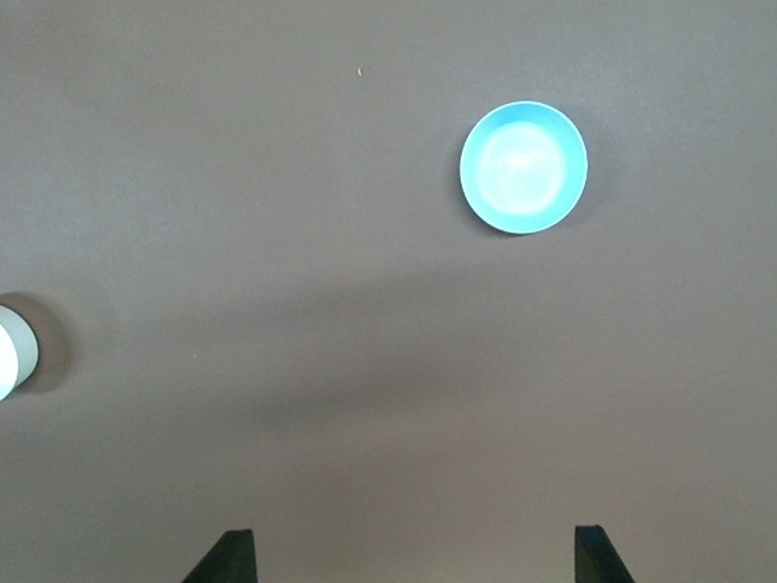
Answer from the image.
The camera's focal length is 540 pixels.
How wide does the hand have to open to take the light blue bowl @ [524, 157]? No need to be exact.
12 centimetres.
